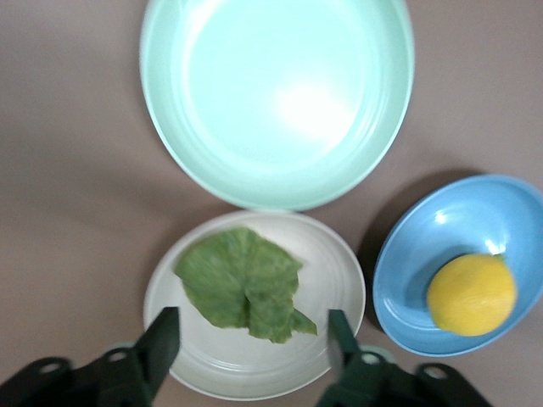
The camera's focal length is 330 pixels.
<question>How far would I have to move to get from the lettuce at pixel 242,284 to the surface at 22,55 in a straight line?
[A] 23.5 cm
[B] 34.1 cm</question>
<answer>A</answer>
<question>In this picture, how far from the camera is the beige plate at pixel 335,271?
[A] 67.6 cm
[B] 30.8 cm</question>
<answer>B</answer>
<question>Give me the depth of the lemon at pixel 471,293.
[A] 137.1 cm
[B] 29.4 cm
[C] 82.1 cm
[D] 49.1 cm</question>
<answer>B</answer>
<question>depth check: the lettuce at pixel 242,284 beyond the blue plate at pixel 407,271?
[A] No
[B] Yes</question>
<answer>A</answer>
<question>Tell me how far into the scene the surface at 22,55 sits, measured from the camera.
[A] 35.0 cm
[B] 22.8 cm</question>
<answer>B</answer>
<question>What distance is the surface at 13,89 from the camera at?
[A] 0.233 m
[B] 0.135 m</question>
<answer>A</answer>
